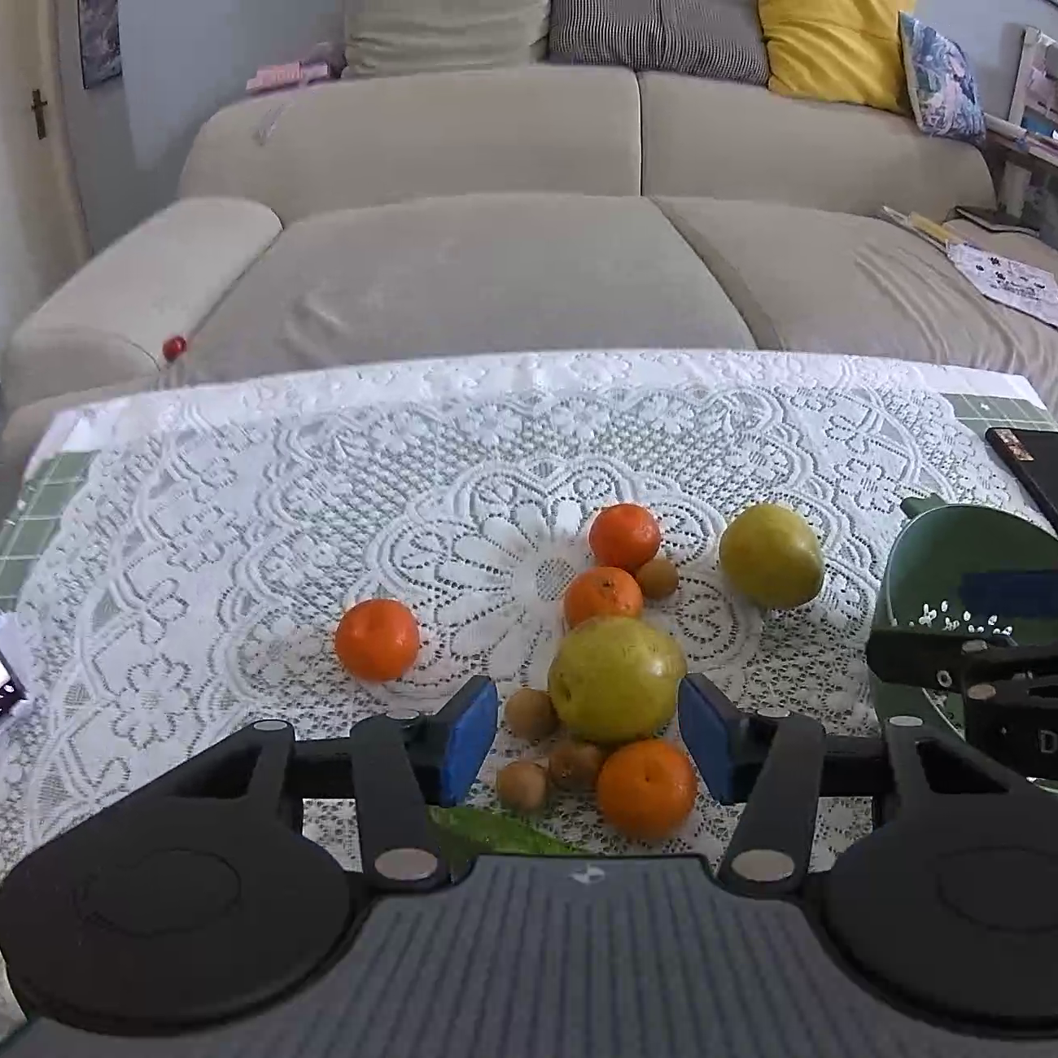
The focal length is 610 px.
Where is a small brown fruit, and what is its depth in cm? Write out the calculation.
Pixel: (531, 718)
Endpoints: (520, 690), (538, 738)
Size in the image = sqrt((538 - 520)^2 + (738 - 690)^2) = 51 px
Real size ≈ 2.6 cm
Depth = focal length * real size / size in the image = 610 * 2.6 / 51 = 31.1 cm
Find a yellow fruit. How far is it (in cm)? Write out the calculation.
Pixel: (771, 556)
Endpoints: (764, 505), (777, 608)
Size in the image = sqrt((777 - 764)^2 + (608 - 505)^2) = 104 px
Real size ≈ 6.2 cm
Depth = focal length * real size / size in the image = 610 * 6.2 / 104 = 36.4 cm
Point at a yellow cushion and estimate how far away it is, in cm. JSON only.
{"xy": [829, 49], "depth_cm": 94.0}
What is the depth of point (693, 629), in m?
0.360
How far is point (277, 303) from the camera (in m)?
0.659
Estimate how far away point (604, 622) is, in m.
0.295
